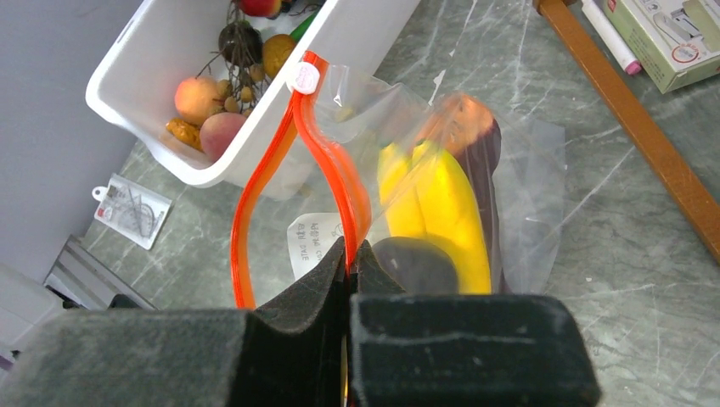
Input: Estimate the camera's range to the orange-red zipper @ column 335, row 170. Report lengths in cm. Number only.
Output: 13.9
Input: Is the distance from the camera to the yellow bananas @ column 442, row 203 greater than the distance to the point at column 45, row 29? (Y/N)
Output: N
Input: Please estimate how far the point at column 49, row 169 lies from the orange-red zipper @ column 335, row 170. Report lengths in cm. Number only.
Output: 66.7
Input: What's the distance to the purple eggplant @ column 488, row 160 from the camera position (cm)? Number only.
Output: 24.5
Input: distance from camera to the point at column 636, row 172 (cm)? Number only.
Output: 33.0
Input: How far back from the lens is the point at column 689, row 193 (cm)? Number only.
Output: 29.1
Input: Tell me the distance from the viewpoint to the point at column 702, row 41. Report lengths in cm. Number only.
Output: 29.2
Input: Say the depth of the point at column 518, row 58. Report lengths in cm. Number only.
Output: 41.0
